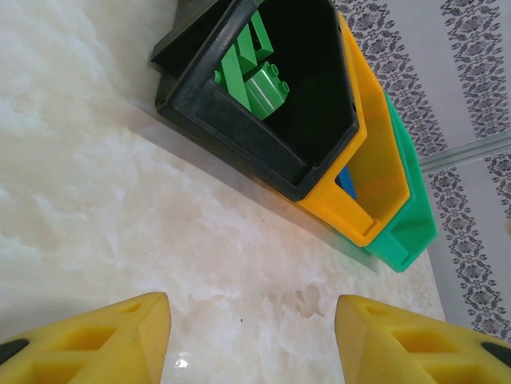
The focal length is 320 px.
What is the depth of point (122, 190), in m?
0.148
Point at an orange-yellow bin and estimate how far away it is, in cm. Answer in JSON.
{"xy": [373, 160], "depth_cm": 32.6}
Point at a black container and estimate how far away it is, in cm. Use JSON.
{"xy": [290, 148], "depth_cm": 20.0}
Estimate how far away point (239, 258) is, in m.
0.201
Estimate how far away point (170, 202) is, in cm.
17.0
